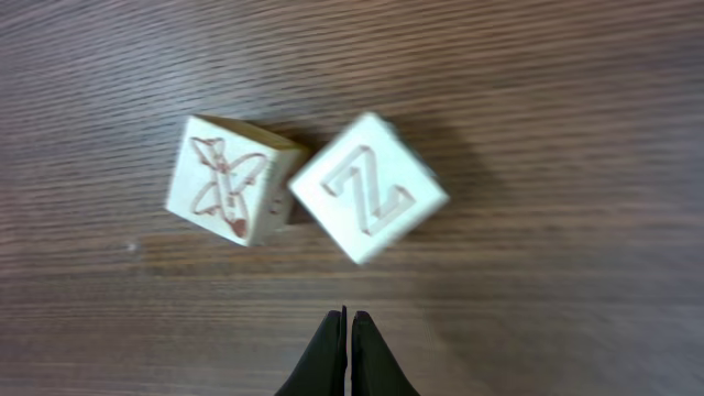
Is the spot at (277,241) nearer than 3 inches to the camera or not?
No
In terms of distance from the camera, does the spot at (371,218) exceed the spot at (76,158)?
No
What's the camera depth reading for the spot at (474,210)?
~4.6 inches
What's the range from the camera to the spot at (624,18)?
~3.9 inches
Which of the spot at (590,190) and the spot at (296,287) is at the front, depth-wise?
The spot at (590,190)
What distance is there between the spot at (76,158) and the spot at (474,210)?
~6.3 inches
